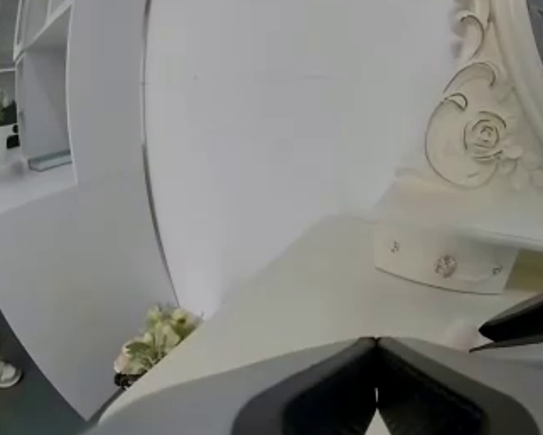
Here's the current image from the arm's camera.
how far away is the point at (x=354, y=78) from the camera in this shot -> approximately 40.8 cm
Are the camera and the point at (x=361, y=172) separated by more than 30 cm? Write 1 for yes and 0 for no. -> 1
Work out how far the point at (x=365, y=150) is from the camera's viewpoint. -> approximately 43.9 cm
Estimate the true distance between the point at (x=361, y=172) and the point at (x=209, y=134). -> approximately 42.6 cm
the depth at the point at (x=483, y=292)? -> approximately 22.5 cm
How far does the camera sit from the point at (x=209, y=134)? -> approximately 68.9 cm
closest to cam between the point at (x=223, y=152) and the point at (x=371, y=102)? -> the point at (x=371, y=102)
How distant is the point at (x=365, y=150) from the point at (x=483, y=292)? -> approximately 31.8 cm
